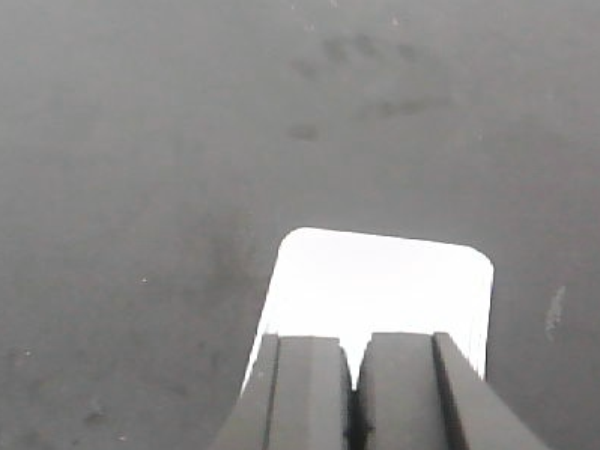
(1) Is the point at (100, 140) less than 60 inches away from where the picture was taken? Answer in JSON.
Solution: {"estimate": true}
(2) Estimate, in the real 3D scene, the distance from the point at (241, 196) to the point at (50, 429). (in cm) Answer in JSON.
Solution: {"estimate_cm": 20.0}
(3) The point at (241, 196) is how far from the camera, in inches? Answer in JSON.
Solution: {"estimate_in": 22.1}
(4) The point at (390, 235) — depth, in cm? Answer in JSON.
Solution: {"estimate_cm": 52.3}
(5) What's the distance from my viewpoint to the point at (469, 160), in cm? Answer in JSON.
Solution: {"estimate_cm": 55.3}
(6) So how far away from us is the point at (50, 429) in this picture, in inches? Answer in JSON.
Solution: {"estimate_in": 18.9}
